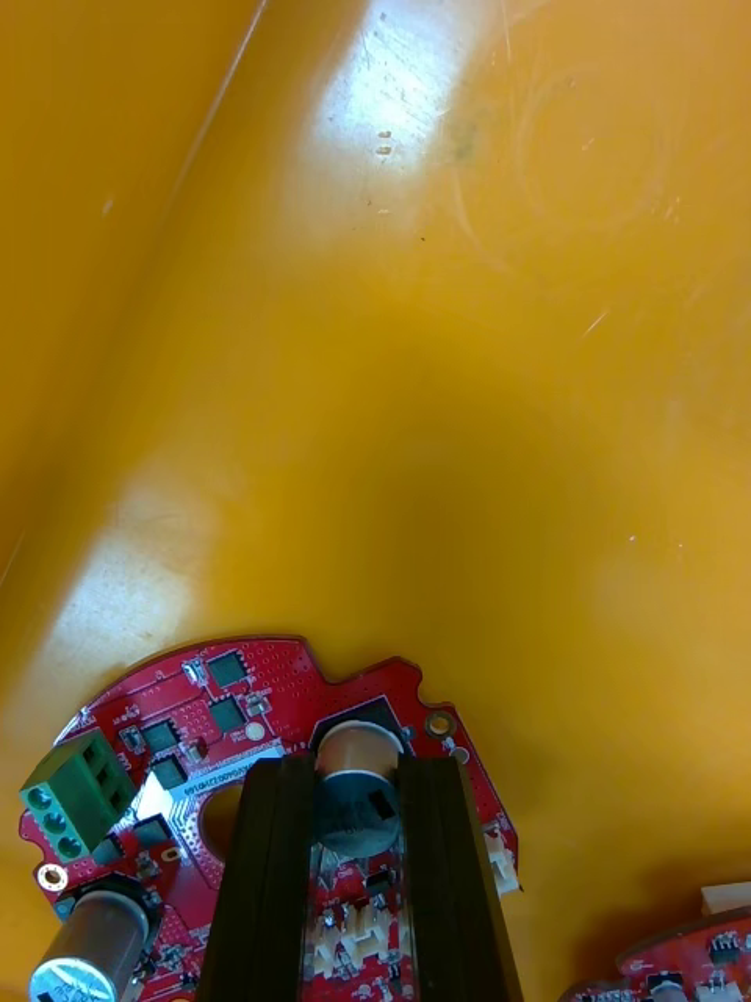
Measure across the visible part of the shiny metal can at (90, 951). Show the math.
Actual size ≈ 1.5 cm
Edges: (57, 939), (134, 968)
Size in the image = √((134 − 57)² + (968 − 939)²) = 82 px
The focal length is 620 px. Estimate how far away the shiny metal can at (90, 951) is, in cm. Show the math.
Depth = focal length × actual size / size in the image = 620 × 1.5 / 82 = 11.3 cm
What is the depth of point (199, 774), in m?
0.116
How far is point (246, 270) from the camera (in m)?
0.091
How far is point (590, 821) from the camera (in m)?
0.126
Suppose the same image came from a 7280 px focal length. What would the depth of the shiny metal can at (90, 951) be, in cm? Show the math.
Depth = focal length × actual size / size in the image = 7280 × 1.5 / 82 = 133.2 cm
